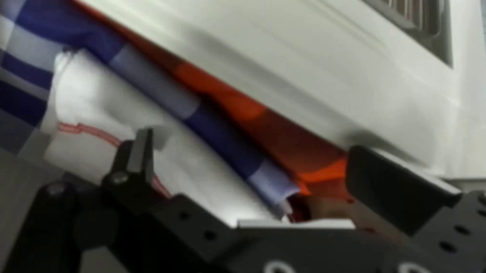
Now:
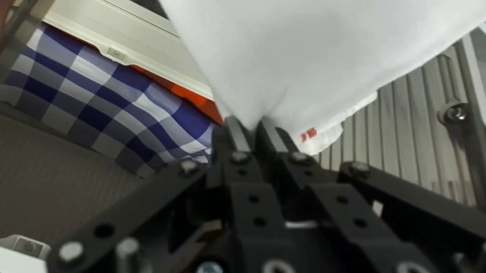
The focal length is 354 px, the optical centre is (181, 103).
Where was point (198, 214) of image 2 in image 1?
on the gripper
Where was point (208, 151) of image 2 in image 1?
hidden
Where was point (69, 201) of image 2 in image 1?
out of view
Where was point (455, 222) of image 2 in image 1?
on the gripper
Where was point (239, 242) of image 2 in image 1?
on the gripper
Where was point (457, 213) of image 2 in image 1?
on the gripper
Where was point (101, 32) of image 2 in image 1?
out of view
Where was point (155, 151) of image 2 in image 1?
hidden
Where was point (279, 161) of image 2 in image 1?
on the gripper
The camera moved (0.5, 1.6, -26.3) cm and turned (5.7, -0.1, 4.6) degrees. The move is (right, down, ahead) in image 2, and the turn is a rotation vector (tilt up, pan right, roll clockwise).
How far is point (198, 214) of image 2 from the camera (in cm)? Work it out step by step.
Match in image 1: it moves with the camera, so can't triangulate
Estimated depth ≈ 12.2 cm
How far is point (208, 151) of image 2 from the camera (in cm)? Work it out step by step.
Match in image 1: hidden, so can't triangulate
Estimated depth ≈ 42.7 cm
